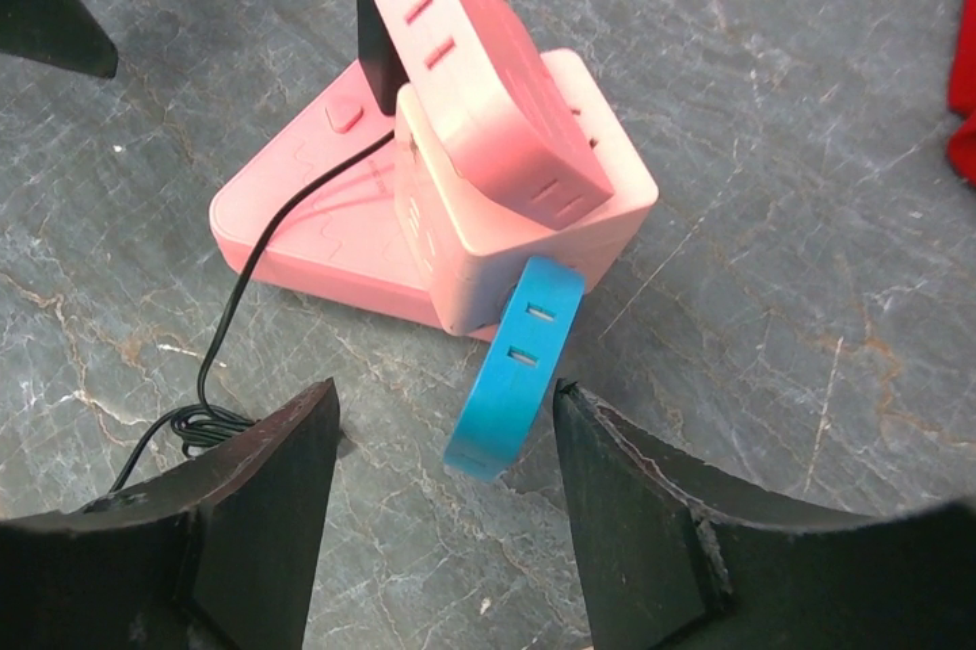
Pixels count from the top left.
Operator: For alignment with the pink plastic socket block seen at (503, 125), what lateral step should the arm take?
Robot: 1.1 centimeters right
Operator: How much more forward travel do the fingers need to be level with the pink plastic socket block seen at (503, 125)?
Robot: 1.6 centimeters
